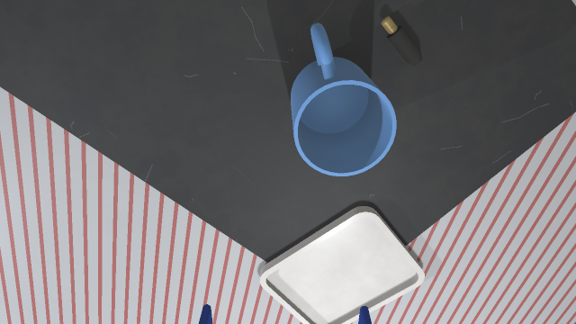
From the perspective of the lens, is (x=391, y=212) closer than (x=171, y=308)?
Yes

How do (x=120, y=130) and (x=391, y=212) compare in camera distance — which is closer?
(x=120, y=130)

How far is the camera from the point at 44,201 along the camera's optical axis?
15.81 inches

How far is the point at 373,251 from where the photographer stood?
1.437ft

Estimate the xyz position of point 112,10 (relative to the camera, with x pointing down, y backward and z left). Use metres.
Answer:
(-0.131, -0.318, 0.152)

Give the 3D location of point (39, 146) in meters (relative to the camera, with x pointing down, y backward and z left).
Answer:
(-0.016, -0.373, 0.251)

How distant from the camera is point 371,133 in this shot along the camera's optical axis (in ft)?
1.059

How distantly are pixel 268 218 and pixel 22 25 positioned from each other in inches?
11.56

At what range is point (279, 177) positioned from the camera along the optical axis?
0.395 meters

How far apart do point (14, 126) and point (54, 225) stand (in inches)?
4.68

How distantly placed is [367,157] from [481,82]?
148 millimetres

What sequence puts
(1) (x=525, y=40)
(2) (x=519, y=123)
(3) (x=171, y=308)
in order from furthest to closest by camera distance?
(3) (x=171, y=308), (2) (x=519, y=123), (1) (x=525, y=40)

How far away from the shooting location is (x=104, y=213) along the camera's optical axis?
1.347ft

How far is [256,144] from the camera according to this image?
377mm

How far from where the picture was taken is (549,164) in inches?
15.53

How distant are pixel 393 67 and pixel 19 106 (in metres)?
0.358

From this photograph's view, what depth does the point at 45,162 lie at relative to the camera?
381 mm
